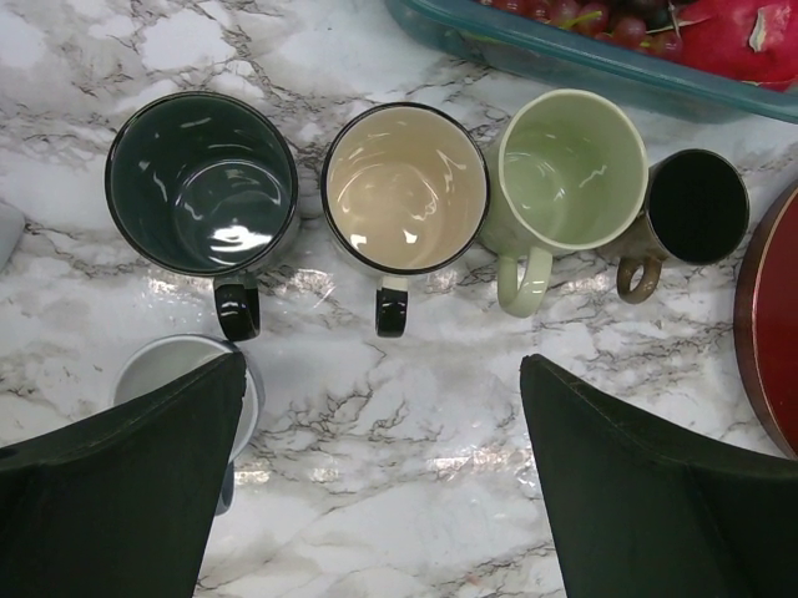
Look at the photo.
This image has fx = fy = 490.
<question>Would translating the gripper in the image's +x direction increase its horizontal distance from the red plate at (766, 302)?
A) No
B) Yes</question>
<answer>A) No</answer>
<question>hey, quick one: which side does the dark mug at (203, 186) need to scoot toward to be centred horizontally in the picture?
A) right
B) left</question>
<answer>A) right</answer>
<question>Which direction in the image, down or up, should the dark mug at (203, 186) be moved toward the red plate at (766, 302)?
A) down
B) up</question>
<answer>A) down</answer>
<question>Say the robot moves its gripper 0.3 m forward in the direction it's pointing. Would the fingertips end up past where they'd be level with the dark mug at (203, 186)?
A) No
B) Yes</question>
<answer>B) Yes</answer>
